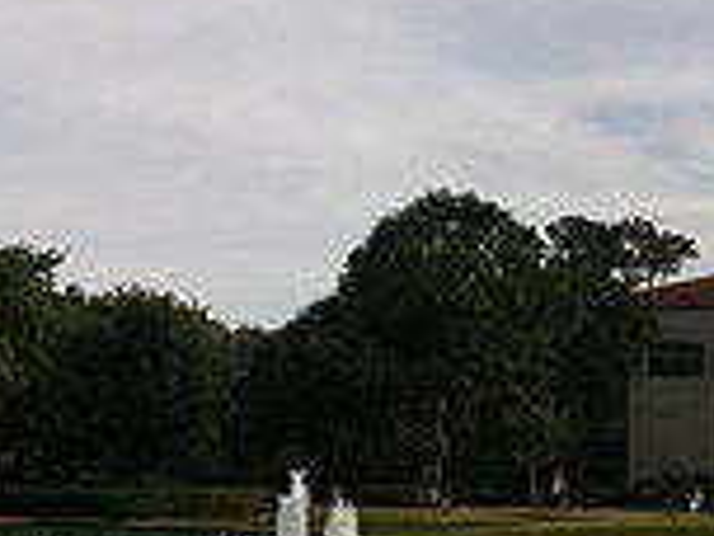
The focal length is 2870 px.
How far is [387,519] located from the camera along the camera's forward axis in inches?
2433

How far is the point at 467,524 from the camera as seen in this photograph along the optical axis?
58.6 m

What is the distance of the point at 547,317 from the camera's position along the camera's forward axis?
7914 centimetres

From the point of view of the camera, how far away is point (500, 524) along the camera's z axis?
5864 cm

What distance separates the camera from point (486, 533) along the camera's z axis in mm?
52322
